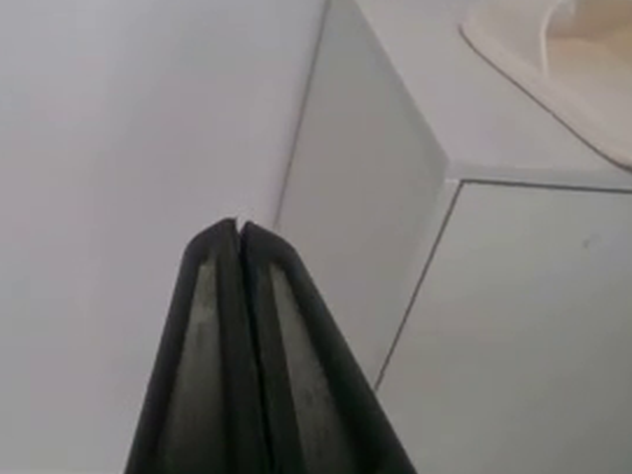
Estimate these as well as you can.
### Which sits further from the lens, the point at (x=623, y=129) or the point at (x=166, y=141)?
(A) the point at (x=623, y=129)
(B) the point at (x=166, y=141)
B

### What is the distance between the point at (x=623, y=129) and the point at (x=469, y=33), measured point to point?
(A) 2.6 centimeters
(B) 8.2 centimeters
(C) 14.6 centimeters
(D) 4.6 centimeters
C

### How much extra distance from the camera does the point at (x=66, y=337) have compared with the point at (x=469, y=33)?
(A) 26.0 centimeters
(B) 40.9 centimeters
A

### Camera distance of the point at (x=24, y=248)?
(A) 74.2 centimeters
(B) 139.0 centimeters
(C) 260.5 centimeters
A

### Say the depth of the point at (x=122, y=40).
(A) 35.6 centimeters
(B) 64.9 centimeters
B

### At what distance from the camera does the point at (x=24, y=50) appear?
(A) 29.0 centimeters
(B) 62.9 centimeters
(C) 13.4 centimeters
B

